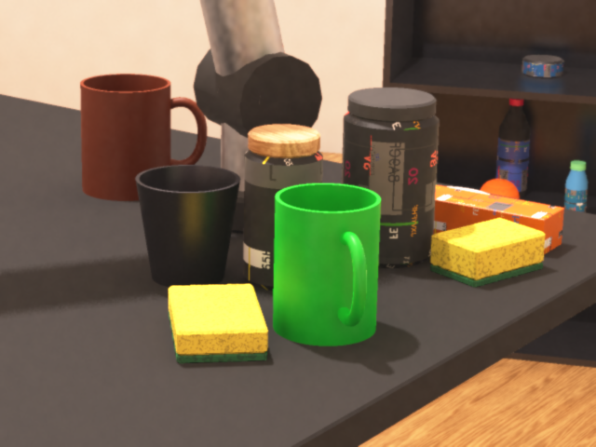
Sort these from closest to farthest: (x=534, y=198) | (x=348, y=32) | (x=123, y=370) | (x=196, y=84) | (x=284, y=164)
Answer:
(x=123, y=370) < (x=284, y=164) < (x=196, y=84) < (x=534, y=198) < (x=348, y=32)

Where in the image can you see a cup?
(187, 222)

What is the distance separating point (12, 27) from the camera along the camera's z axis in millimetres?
5025

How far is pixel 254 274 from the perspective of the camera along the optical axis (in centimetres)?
132.4

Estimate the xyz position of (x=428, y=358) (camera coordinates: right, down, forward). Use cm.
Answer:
(9.8, 10.2, 118.8)

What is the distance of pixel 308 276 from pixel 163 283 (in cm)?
18.3

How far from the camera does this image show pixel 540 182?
11.360ft

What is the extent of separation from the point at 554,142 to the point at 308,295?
231.0 cm

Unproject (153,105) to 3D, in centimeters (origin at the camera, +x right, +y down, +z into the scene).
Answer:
(-14.3, -11.6, 155.4)

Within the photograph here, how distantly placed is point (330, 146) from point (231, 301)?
12.099ft

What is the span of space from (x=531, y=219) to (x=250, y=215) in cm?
27.4

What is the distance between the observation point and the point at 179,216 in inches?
51.06

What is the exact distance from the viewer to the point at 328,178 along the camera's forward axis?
1669 mm

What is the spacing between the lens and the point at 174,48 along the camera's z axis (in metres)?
4.92

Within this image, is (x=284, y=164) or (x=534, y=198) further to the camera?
(x=534, y=198)

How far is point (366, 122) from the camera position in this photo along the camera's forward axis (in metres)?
1.36

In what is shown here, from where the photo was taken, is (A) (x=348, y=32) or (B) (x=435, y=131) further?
(A) (x=348, y=32)

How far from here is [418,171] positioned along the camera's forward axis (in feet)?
4.48
